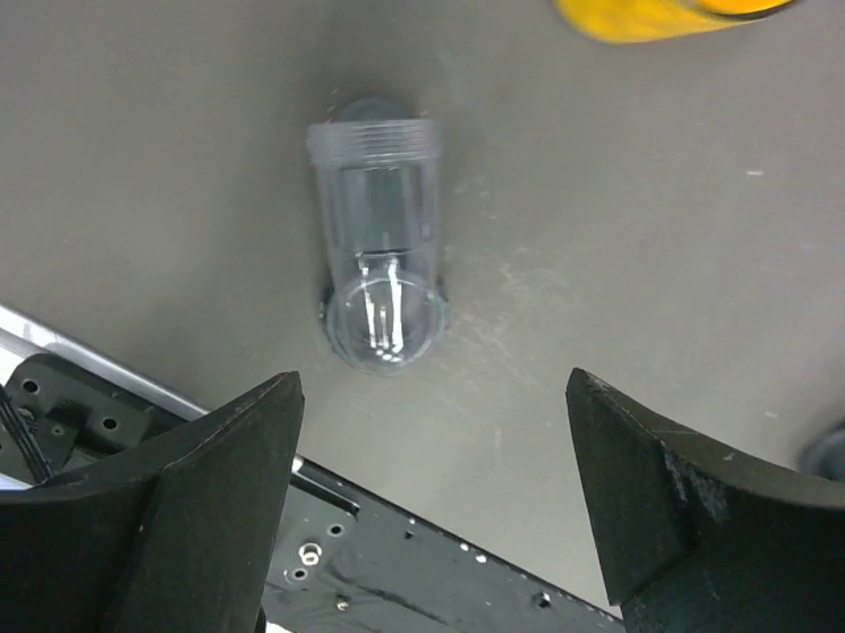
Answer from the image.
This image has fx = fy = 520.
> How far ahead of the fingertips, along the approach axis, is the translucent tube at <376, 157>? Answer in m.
0.095
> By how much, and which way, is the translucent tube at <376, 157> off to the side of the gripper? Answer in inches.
left: 0.9
